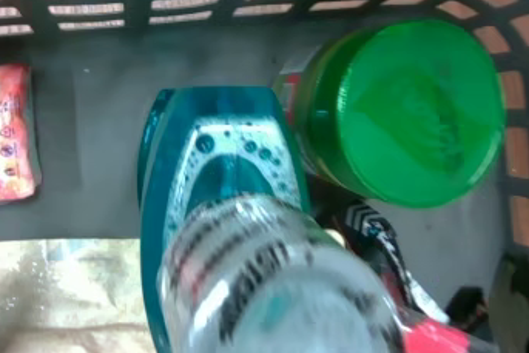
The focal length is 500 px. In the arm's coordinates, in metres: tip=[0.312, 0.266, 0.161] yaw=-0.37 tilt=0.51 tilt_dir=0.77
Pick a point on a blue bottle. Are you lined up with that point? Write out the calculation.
Blue bottle: at (219, 153)
Spot straight below the gripper: (237, 284)
Gap right in the picture ≈ -0.002 m
Gap up in the picture ≈ 0.025 m
Picture right, in the arm's axes = (cos(yaw), sin(yaw)) = (cos(-0.37), sin(-0.37)) = (0.932, -0.362)
Picture up, in the arm's axes = (-sin(yaw), cos(yaw)) = (0.362, 0.932)
Move = gap right × picture right + gap up × picture up = -0.002 × (0.932, -0.362) + 0.025 × (0.362, 0.932) = (0.007, 0.024) m
Target = tip + move = (0.312, 0.266) + (0.007, 0.024) = (0.319, 0.290) m
Length of the move = √(0.007² + 0.024²) = 0.025 m
Lined up (within 0.02 m)? 0.025 ≥ 0.02, so no
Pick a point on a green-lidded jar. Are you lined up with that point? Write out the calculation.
Green-lidded jar: at (390, 97)
Spot straight below the gripper: (237, 284)
Gap right in the picture ≈ 0.067 m
Gap up in the picture ≈ 0.039 m
Picture right, in the arm's axes = (cos(yaw), sin(yaw)) = (cos(-0.37), sin(-0.37)) = (0.932, -0.362)
Picture up, in the arm's axes = (-sin(yaw), cos(yaw)) = (0.362, 0.932)
Move = gap right × picture right + gap up × picture up = 0.067 × (0.932, -0.362) + 0.039 × (0.362, 0.932) = (0.077, 0.012) m
Target = tip + move = (0.312, 0.266) + (0.077, 0.012) = (0.389, 0.278) m
Length of the move = √(0.077² + 0.012²) = 0.078 m
Lined up (within 0.02 m)? 0.078 ≥ 0.02, so no
